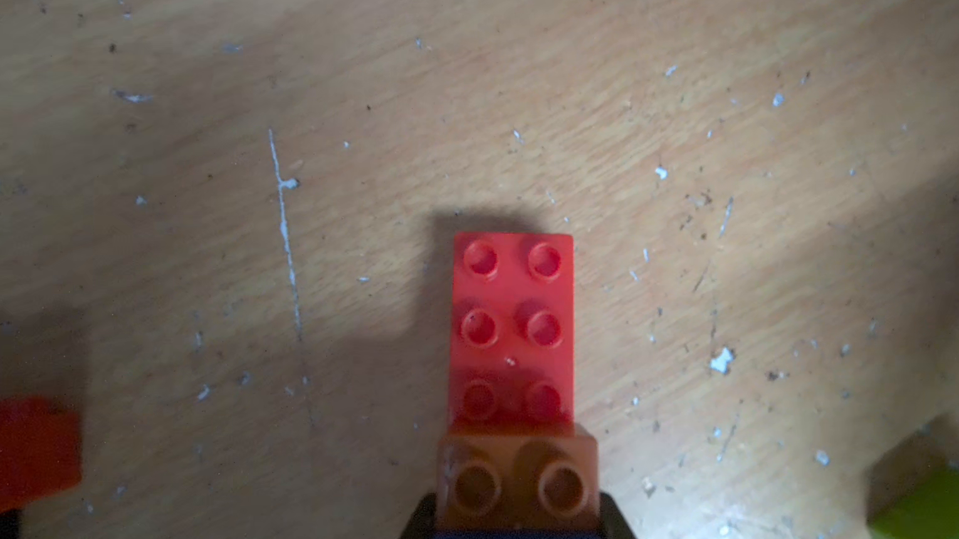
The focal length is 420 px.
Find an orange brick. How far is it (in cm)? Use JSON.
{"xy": [516, 477], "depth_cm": 7.9}
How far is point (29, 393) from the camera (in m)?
0.113
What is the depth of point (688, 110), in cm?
13.2
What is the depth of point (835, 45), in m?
0.138
